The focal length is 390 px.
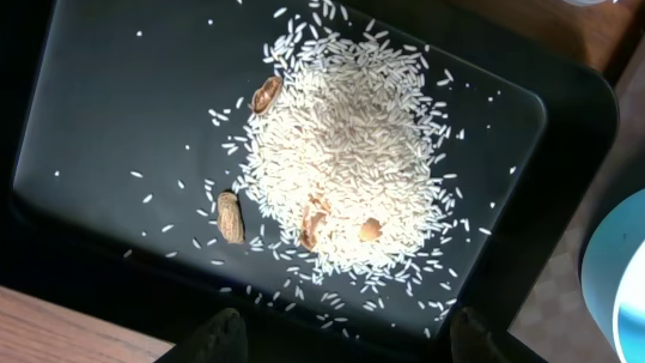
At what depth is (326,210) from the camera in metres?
0.202

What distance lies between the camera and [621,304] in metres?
0.214

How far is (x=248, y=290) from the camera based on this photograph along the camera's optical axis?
0.722ft

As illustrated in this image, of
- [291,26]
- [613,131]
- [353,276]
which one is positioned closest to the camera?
[613,131]

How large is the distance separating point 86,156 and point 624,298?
309 millimetres

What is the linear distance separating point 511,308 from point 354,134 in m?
0.116

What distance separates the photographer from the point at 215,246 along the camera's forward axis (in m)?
0.215

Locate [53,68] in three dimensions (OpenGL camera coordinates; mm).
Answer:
(-132, 55, -200)

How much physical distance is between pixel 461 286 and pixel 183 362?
0.605 feet

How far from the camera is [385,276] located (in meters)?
0.216

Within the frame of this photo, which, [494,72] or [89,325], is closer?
[494,72]

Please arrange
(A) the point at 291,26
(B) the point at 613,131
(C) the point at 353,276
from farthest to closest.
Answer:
(C) the point at 353,276, (A) the point at 291,26, (B) the point at 613,131

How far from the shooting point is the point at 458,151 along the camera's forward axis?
0.660ft

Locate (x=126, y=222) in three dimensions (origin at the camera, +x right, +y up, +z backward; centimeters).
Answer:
(-10.5, -2.2, -21.4)

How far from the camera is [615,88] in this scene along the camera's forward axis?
19.2 centimetres

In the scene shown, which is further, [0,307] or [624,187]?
[0,307]

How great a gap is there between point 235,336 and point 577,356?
0.763 ft

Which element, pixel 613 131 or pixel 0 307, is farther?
pixel 0 307

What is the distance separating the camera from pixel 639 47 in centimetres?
18.8

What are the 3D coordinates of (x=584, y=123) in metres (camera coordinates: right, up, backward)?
(0.122, 0.027, -0.173)

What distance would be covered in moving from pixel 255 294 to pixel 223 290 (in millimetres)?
18

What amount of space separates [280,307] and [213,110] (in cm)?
11.4

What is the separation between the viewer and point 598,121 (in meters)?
0.165
